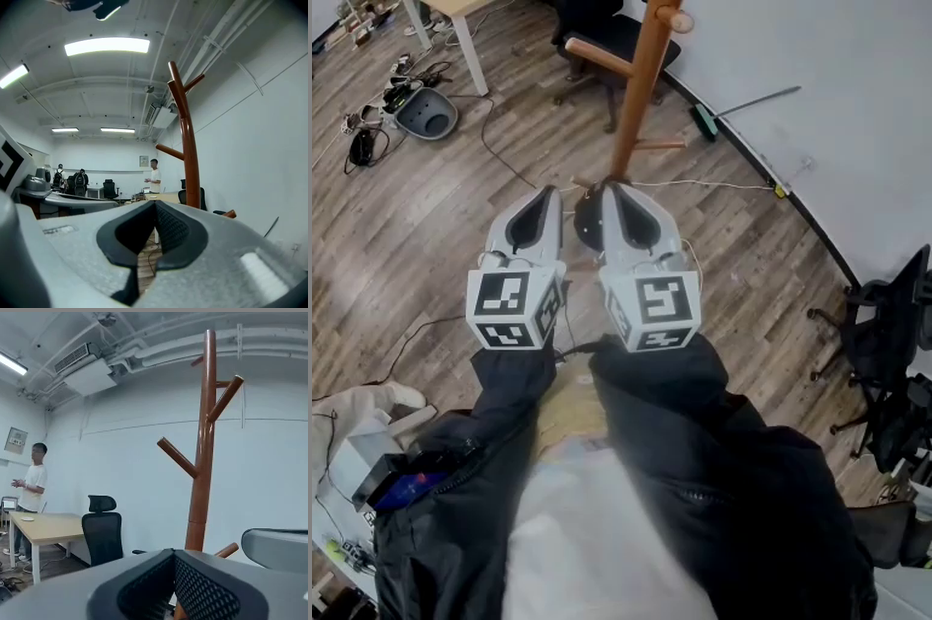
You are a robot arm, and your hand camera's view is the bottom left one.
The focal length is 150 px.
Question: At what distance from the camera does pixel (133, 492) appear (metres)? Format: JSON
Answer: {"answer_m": 1.849}

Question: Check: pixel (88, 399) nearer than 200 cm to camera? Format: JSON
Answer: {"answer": false}

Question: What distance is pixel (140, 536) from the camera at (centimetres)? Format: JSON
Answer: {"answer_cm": 165.8}

